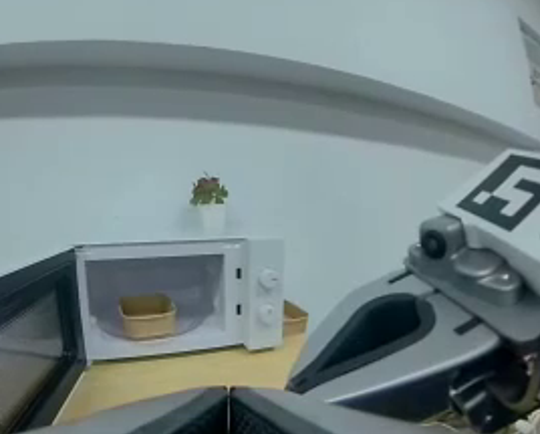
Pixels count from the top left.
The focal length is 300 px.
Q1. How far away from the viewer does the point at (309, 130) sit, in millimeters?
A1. 1062 mm

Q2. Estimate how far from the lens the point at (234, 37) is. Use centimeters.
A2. 79 cm

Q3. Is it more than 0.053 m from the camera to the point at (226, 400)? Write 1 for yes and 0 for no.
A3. 1

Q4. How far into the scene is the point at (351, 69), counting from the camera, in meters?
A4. 0.94 m

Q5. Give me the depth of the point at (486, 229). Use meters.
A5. 0.14 m

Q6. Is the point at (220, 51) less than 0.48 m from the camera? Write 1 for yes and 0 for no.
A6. 0

